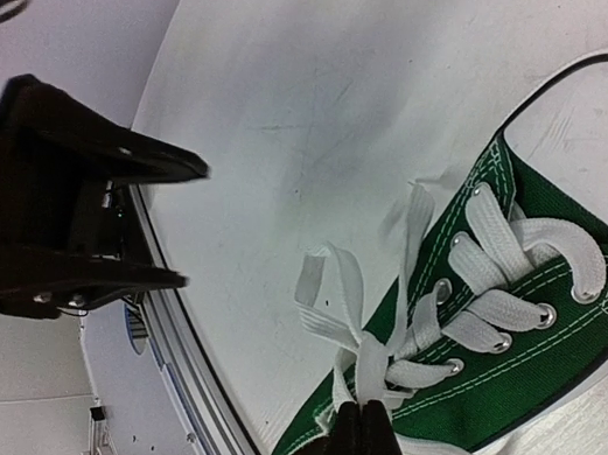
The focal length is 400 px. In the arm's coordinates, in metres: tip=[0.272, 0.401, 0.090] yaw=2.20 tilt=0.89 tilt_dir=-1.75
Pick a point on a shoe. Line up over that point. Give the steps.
Shoe: at (547, 270)
Where the gripper would land: (446, 378)
Gap right in the picture ≈ 0.032 m
Gap up in the picture ≈ 0.036 m
Picture right, in the arm's axes = (cos(yaw), sin(yaw)) = (cos(2.20), sin(2.20)) = (-0.589, 0.808)
Picture up, in the arm's axes = (-sin(yaw), cos(yaw)) = (-0.808, -0.589)
Move = gap right × picture right + gap up × picture up = 0.032 × (-0.589, 0.808) + 0.036 × (-0.808, -0.589) = (-0.048, 0.005) m
New position = tip + move = (0.272, 0.401) + (-0.048, 0.005) = (0.224, 0.406) m
Length of the move = √((-0.048)² + 0.005²) = 0.048 m
Lined up before moving (within 0.02 m)? 0.048 ≥ 0.02, so no
